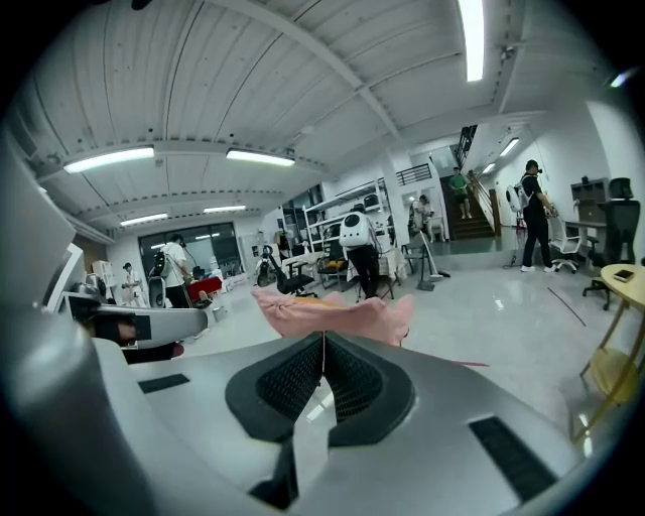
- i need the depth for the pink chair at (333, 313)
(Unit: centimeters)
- 37 cm
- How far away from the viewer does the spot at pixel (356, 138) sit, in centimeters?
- 254 cm
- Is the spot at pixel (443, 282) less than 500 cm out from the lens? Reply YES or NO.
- YES
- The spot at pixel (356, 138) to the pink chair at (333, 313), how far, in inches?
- 133 in
